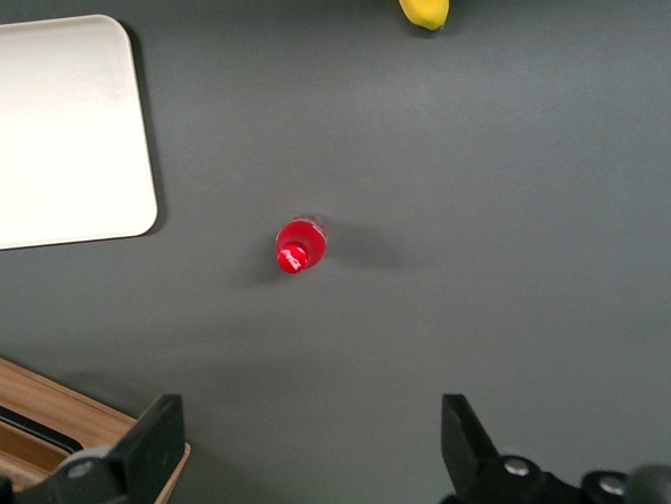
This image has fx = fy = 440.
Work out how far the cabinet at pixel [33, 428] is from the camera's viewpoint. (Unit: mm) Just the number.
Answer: 498
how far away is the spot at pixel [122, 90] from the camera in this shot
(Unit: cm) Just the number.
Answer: 54.8
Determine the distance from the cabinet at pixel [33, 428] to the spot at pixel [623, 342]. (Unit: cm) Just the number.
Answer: 75.9
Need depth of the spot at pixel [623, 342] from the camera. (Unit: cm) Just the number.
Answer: 60.5
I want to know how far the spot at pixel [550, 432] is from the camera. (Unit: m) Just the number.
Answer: 0.626
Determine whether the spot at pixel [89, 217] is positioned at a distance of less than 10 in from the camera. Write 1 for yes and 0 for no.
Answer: 0
